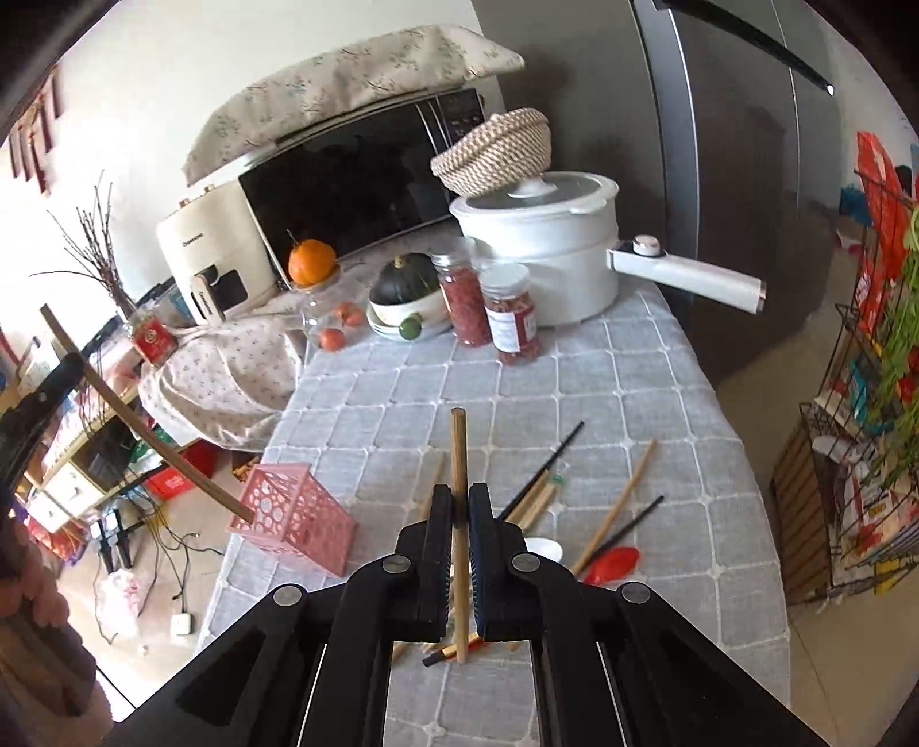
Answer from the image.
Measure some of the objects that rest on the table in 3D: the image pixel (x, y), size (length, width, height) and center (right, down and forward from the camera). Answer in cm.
1. pink plastic basket: [295, 515], [8.8, 8.0, 9.9], [-15.9, 14.1, 29.0] cm

